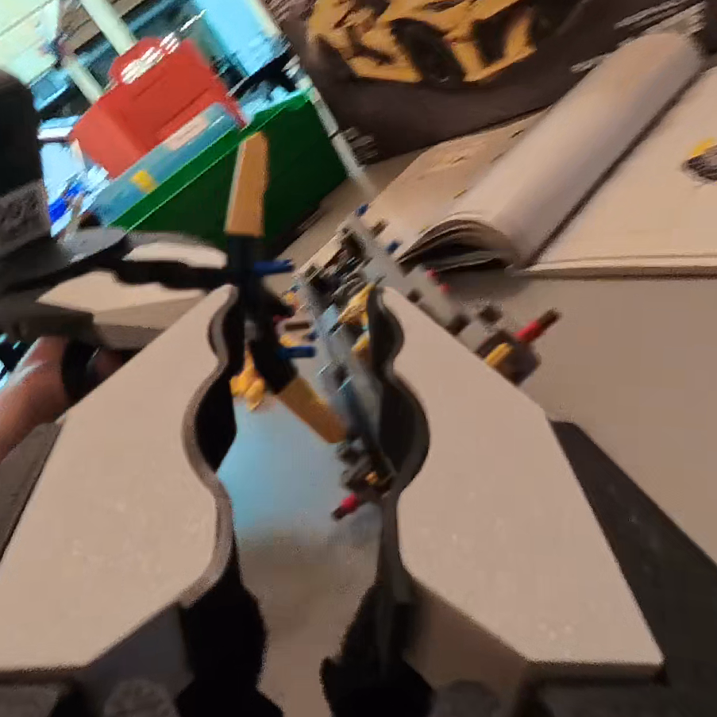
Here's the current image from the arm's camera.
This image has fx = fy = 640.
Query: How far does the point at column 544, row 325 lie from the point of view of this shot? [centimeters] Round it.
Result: 23 centimeters
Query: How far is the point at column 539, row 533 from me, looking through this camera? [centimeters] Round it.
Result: 8 centimeters
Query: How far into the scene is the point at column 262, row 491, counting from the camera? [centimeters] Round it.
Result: 32 centimeters
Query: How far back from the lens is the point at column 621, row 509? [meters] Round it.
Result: 0.08 meters
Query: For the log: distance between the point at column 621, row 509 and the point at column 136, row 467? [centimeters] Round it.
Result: 6 centimeters
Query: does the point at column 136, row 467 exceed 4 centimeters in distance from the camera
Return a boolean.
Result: True
